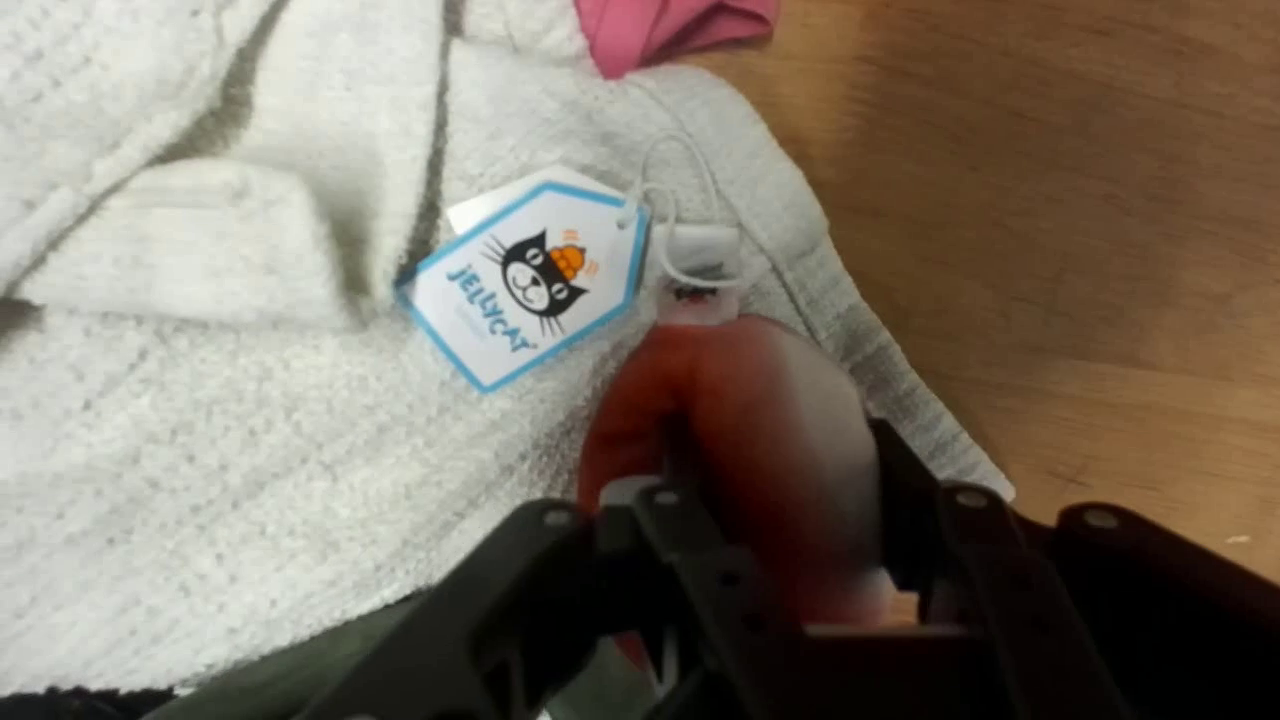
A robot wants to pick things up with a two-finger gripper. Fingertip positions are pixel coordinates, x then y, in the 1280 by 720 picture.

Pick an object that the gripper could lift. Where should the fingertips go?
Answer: [[260, 97], [283, 375]]

